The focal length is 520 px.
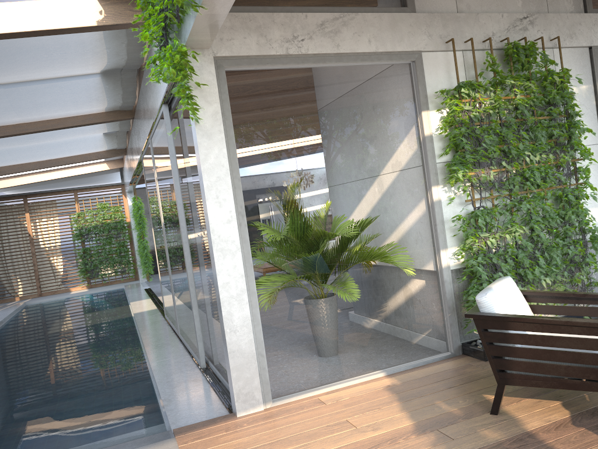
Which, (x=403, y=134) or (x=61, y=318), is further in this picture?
(x=61, y=318)

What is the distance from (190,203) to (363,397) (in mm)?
2454

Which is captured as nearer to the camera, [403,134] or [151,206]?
[403,134]

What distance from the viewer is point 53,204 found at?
1620 centimetres

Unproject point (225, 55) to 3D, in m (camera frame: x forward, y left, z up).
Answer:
(3.85, 0.54, 1.26)

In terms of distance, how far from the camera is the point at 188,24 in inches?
136

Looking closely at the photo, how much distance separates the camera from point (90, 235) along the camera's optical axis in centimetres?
1591

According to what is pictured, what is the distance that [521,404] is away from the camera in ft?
11.0

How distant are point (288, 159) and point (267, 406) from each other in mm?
1890

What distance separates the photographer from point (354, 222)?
13.9 ft

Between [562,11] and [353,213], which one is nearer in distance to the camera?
[353,213]

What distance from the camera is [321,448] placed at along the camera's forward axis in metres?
3.13

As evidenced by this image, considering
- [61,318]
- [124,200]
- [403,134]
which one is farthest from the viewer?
[124,200]

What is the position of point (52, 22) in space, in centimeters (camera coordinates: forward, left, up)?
(463, 220, 180)

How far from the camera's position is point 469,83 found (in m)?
4.38

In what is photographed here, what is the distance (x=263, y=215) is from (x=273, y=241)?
0.21 meters

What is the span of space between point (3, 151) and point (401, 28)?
9247 mm

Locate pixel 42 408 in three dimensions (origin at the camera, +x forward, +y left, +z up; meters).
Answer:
(4.96, 2.46, -1.76)

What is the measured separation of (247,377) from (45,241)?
13.9 metres

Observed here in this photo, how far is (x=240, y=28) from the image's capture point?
389 centimetres

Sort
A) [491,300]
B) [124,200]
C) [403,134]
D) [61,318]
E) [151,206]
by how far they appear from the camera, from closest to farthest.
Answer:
[491,300], [403,134], [151,206], [61,318], [124,200]

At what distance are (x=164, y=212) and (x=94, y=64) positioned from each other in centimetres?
192

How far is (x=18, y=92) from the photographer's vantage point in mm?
6836
